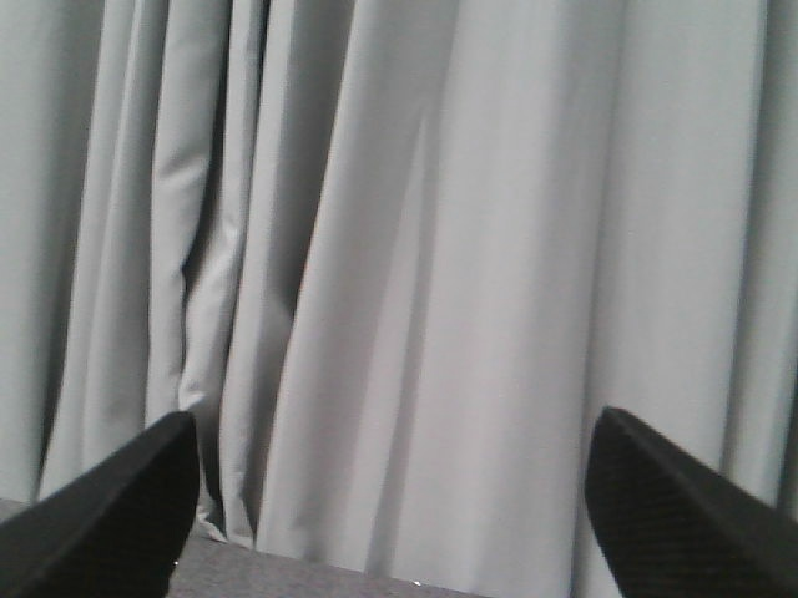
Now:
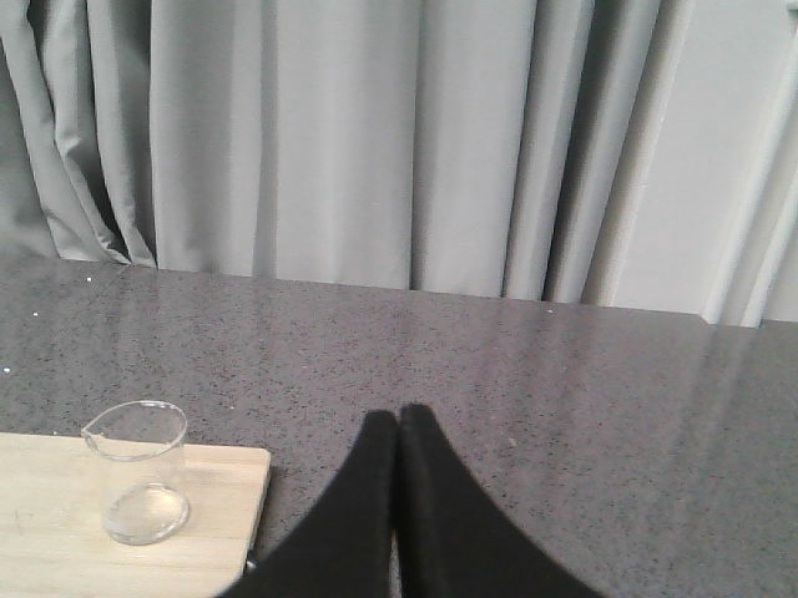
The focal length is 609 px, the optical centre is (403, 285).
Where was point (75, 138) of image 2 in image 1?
[199, 393]
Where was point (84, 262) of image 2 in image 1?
hidden
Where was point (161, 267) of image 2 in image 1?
[259, 549]
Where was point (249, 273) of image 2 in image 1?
[362, 567]
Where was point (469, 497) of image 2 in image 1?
on the gripper
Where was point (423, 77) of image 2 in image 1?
[592, 347]
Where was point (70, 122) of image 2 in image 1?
[197, 375]
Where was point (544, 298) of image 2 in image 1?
out of view
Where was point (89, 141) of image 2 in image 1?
[213, 397]
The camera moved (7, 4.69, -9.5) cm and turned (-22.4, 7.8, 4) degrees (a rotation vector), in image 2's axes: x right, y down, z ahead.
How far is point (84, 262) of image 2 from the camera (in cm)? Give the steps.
Match in image 1: hidden, so can't triangulate
Estimated depth: about 69.6 cm
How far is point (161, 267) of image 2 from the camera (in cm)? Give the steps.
Match in image 1: (259, 549)
Lens distortion: small
With the camera's turn undone = (259, 549) rotated by (22.4, -7.8, -4) degrees = (194, 312)
Parallax in y = 312 - 267 = 45 px
Pixels from centre = 312 - 285 = 27 px
Depth = (focal length * move down - pixels from centre * move ahead) / parallax = (609 * 4.69 - 27 * (-9.5)) / 45 = (2856.21 - (-256.5)) / 45 = 3112.71 / 45 = 69.2 cm
